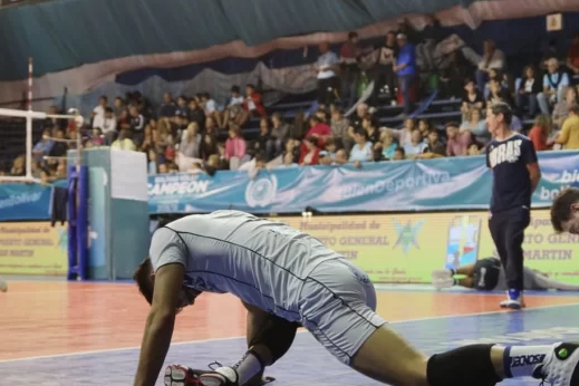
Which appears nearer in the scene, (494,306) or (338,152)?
(494,306)

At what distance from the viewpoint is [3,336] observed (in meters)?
6.95

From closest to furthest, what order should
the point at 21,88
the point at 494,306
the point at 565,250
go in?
the point at 494,306 → the point at 565,250 → the point at 21,88

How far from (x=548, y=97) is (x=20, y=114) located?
8.43 meters

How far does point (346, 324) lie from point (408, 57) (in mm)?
14800

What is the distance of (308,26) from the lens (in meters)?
20.7

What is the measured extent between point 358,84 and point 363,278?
15.3 metres

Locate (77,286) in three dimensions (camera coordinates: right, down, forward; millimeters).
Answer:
(-3061, 1348, 13979)

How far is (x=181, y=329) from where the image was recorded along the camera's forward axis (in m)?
7.46

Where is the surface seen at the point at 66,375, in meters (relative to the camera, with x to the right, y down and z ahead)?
(-1.13, 0.93, 4.91)

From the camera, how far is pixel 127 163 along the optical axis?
15.9m

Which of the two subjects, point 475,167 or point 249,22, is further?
point 249,22

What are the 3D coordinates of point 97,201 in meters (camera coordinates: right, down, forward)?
(-3.10, 0.14, 15.68)

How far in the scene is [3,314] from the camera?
9031mm

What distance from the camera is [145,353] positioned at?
3.69 m

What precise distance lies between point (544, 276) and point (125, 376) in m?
8.53

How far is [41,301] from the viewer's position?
1073cm

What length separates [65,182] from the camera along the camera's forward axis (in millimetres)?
17191

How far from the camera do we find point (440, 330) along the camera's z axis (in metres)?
7.03

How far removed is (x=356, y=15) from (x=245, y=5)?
9.26 ft

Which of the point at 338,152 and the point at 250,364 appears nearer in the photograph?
the point at 250,364

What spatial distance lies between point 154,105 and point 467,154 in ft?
37.4

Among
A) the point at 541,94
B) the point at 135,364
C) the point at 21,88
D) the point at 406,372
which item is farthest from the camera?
the point at 21,88
